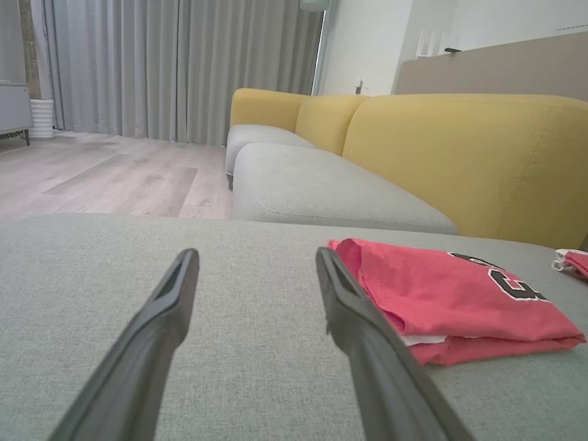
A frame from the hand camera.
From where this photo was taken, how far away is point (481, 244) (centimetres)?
56.9 cm
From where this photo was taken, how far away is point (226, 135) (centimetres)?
351.4 cm
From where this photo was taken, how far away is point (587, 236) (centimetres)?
83.3 cm
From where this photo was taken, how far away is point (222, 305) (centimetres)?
27.0 cm
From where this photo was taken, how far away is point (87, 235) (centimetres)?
36.2 cm
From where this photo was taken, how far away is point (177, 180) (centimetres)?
191.7 cm
